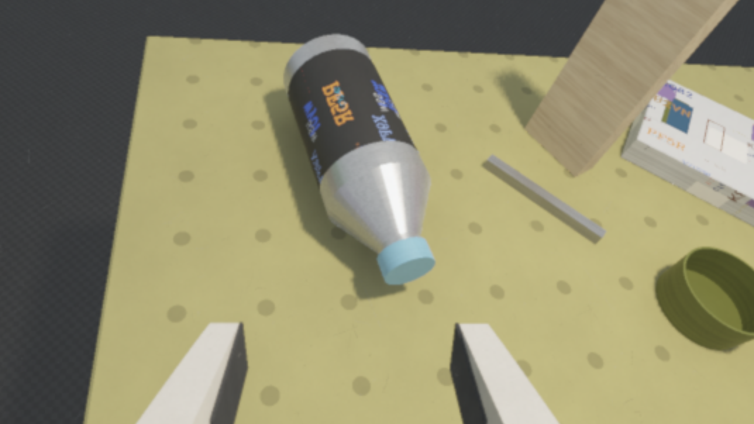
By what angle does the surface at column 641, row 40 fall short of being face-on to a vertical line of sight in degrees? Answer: 90
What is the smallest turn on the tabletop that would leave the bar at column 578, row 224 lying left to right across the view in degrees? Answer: 38
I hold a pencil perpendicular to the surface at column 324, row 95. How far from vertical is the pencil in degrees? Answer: 37
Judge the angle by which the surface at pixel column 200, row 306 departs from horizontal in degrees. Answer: 0
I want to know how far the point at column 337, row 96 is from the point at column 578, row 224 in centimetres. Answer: 19.5
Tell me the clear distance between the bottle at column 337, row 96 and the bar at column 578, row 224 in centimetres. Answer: 7.6
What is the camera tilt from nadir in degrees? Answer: 37
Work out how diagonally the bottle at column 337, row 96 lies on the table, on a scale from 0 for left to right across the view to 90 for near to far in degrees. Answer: 70
